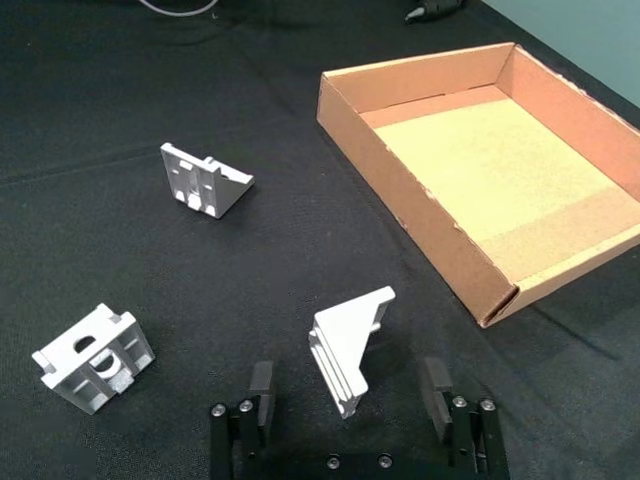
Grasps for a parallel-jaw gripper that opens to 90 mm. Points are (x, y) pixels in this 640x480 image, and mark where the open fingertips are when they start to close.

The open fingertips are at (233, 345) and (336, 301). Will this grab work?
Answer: No

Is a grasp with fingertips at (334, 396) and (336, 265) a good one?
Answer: No

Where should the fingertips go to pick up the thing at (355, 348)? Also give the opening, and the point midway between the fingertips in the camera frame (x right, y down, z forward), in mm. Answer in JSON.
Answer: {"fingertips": [[301, 373], [382, 353]], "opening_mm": 41, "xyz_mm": [11, 58, 187]}

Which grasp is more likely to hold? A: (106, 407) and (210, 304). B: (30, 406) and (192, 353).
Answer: B

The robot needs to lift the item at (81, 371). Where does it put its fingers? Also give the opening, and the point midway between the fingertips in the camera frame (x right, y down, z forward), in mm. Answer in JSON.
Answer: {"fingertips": [[62, 423], [161, 335]], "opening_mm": 49, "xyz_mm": [-87, 58, 168]}

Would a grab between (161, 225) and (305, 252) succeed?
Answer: No

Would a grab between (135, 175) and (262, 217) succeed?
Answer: Yes

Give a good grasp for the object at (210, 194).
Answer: [[135, 181], [268, 207]]

